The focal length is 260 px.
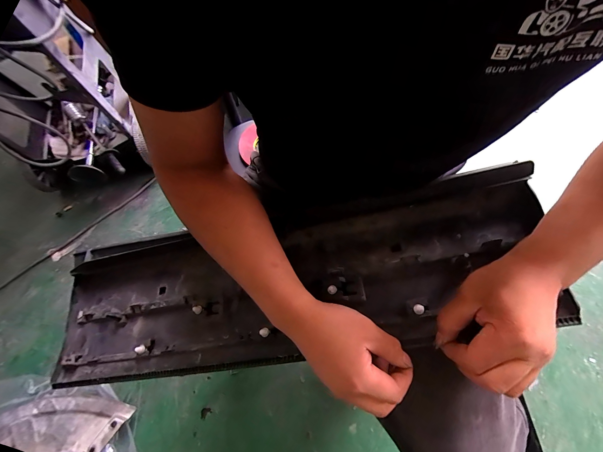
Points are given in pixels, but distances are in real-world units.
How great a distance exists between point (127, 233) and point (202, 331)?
0.884m

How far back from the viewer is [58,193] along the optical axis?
3.567 ft

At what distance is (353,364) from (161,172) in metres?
0.295

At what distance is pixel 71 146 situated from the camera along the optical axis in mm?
1016

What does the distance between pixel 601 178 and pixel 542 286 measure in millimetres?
132

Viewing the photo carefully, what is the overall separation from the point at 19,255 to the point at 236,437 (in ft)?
3.378

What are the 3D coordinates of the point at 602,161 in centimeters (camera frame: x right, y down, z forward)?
(32.3, -7.0, 28.4)

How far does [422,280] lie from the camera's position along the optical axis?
34.4 cm

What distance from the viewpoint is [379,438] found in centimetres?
79.5

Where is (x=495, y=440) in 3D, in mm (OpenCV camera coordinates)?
(209, 232, 285)

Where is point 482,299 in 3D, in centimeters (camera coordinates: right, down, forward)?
(18.3, 7.4, 26.7)

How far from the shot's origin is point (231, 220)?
31.4cm

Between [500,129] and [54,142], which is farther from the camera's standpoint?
[54,142]

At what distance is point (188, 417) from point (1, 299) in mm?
816

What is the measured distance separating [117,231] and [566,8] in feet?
4.237

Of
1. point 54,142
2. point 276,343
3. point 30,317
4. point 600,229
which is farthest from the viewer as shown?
point 54,142

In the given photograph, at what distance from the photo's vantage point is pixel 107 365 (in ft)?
1.345

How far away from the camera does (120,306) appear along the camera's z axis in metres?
0.436

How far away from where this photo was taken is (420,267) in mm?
351

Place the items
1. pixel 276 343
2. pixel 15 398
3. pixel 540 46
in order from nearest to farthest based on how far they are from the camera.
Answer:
pixel 540 46, pixel 276 343, pixel 15 398

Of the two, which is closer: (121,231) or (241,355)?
(241,355)

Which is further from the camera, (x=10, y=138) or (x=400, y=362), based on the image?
(x=10, y=138)

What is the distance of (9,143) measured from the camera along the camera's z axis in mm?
885
